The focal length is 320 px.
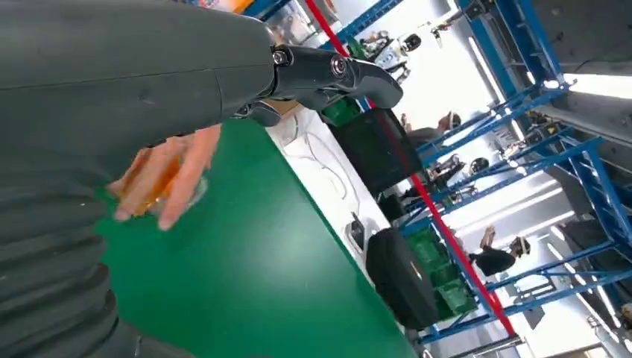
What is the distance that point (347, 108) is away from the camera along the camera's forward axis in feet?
8.079

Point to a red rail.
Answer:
(437,217)

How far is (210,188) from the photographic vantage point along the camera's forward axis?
1.640ft

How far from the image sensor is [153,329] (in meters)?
0.318
